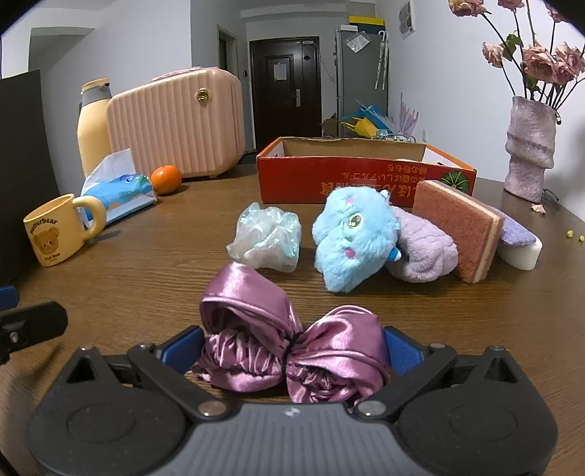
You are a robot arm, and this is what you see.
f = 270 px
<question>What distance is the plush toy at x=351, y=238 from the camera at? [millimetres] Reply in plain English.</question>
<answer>200 millimetres, roughly.</answer>
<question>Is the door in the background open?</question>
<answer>No, it's closed.</answer>
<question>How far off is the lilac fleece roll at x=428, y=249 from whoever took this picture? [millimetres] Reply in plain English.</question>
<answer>Depth: 193 millimetres.</answer>
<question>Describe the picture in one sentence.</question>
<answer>A black gripper is in front of a bunched purple satin item on a dark wooden table, with a yellow mug, a pink ribbed case, a red box, a vase of flowers and other small items around it.</answer>
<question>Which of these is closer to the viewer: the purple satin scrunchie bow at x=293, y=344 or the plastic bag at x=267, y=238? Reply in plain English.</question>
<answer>The purple satin scrunchie bow is in front.</answer>
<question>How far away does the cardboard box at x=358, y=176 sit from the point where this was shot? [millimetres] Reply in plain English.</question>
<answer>Somewhere near 354 millimetres.</answer>
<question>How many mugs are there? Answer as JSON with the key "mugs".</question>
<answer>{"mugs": 1}</answer>
